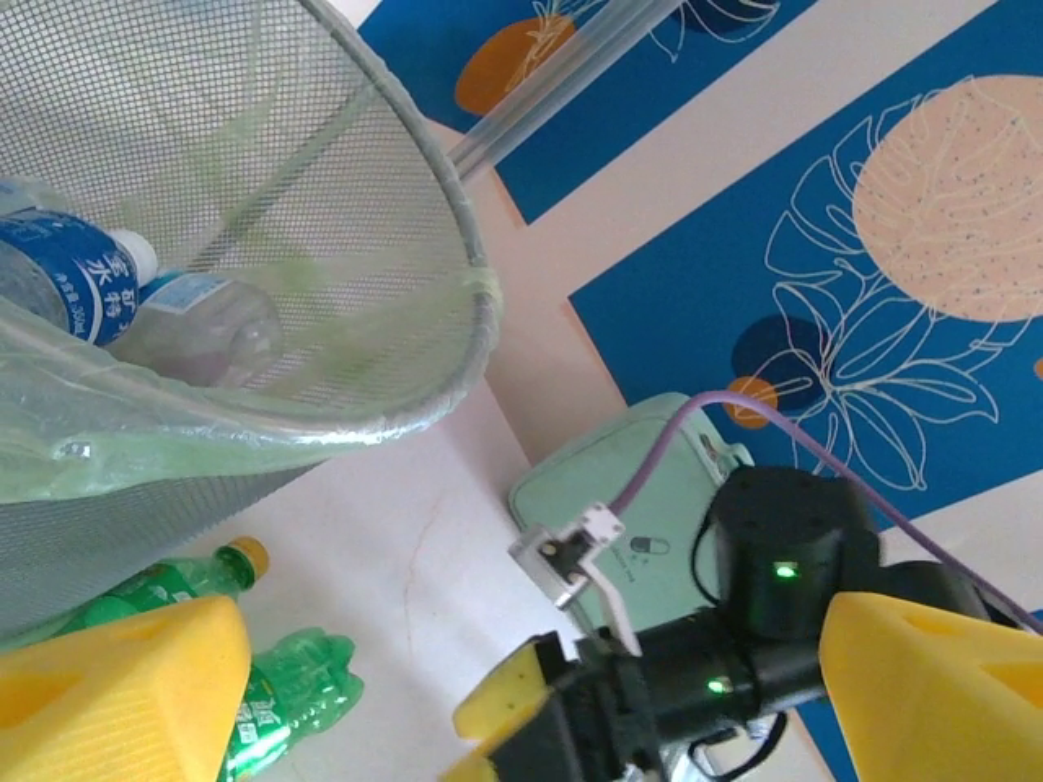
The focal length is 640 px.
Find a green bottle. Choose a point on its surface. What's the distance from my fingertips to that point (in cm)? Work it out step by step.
Where the fingertips would meet: at (533, 628), depth ≈ 9.4 cm
Green bottle: at (171, 582), depth ≈ 34.5 cm
Forward = object depth - fingertip depth = 34.5 - 9.4 = 25.1 cm
Right of the fingertips ≈ -19.2 cm
Down from the fingertips ≈ 7.0 cm
Distance = √(forward² + right² + down²) = √(25.1² + (-19.2)² + 7.0²) = 32.4 cm
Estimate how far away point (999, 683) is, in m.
0.066
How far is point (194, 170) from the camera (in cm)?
34.9
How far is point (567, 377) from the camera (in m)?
0.846
